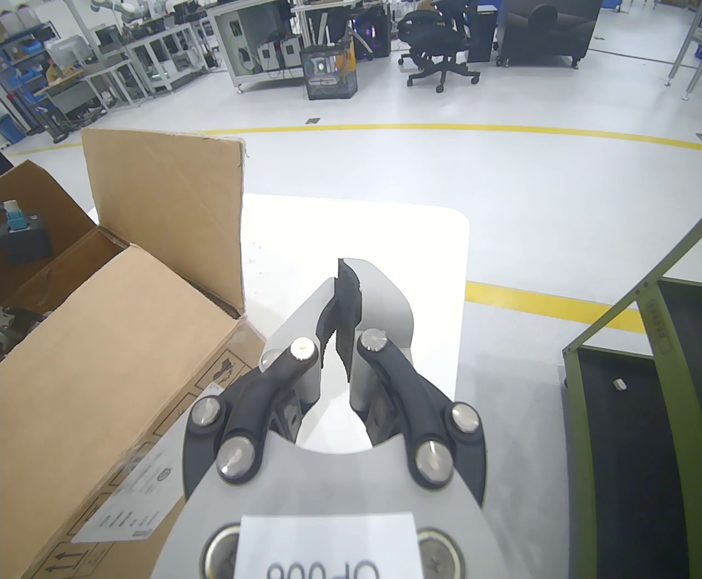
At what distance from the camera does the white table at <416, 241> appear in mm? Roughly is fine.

435 millimeters

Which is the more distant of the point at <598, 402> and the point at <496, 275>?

the point at <496, 275>

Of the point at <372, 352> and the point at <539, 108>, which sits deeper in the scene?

the point at <539, 108>

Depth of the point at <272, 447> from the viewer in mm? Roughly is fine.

61 millimeters

